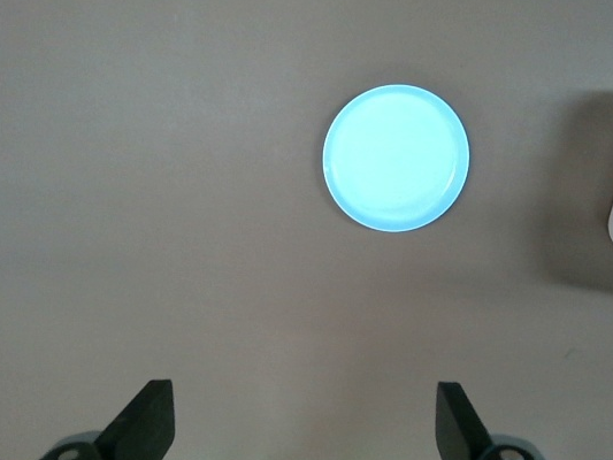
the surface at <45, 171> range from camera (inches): 25
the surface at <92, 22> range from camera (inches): 24
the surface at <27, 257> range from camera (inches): 27
